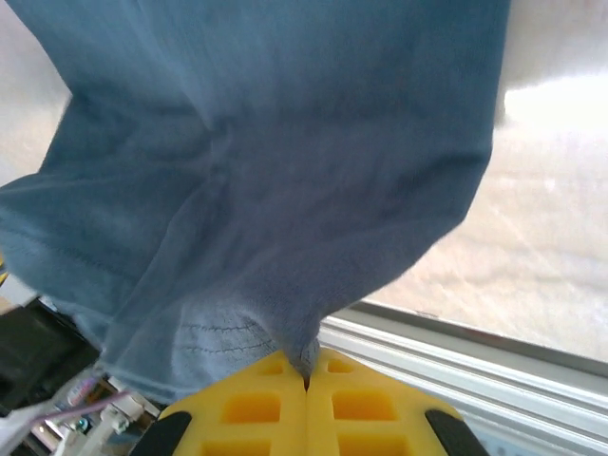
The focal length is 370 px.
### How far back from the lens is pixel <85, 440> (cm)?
About 113.3 cm.

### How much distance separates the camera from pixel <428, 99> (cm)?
About 11.5 cm.

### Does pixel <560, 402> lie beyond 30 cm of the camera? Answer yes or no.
No.

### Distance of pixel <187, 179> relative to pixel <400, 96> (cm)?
About 10.4 cm.

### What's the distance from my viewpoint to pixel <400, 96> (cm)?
About 12.0 cm.

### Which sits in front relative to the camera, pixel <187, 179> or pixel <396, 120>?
Pixel <396, 120>.

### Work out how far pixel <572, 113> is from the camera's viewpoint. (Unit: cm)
About 10.0 cm.

